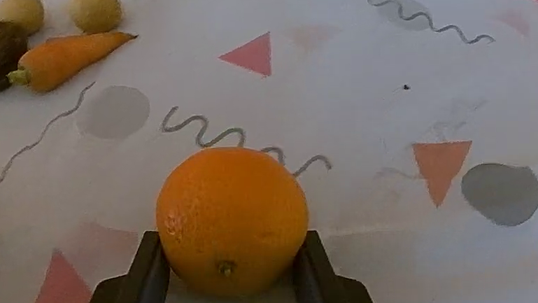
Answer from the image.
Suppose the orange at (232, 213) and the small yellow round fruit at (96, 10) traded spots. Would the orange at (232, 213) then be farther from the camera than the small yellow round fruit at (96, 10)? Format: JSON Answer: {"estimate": "yes"}
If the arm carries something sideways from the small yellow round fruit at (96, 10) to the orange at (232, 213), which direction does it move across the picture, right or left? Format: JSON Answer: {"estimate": "right"}
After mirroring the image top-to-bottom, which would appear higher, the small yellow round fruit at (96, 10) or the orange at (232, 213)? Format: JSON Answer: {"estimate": "the orange"}
